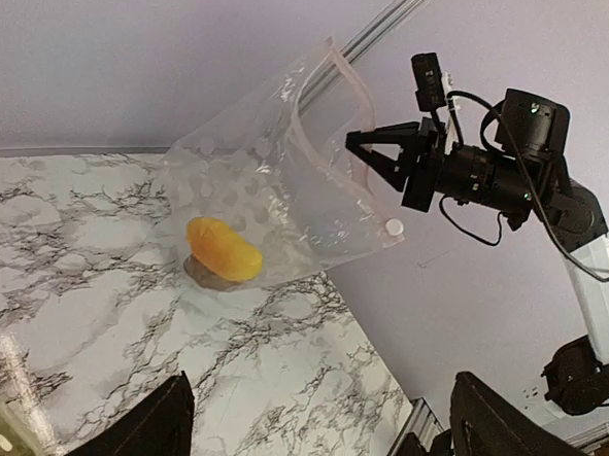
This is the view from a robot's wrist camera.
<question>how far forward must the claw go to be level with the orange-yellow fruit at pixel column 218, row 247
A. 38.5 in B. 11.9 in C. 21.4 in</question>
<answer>B. 11.9 in</answer>
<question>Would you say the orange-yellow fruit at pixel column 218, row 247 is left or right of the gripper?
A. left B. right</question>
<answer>A. left</answer>
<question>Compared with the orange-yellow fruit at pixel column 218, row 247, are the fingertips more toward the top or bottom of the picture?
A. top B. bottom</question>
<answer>B. bottom</answer>
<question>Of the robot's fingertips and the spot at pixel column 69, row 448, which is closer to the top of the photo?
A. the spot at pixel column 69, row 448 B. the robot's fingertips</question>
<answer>B. the robot's fingertips</answer>
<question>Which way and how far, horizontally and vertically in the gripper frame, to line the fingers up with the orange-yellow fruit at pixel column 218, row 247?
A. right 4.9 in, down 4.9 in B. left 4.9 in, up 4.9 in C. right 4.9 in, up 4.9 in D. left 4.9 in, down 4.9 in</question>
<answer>D. left 4.9 in, down 4.9 in</answer>
